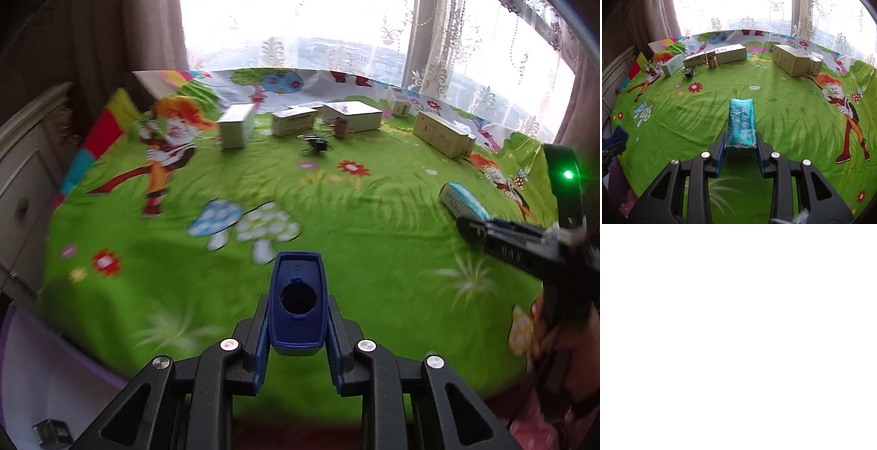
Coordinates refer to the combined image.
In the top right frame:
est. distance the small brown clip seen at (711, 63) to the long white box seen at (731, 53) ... 62mm
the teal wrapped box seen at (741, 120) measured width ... 29mm
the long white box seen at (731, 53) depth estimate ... 268mm
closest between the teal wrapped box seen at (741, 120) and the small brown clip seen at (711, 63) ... The teal wrapped box
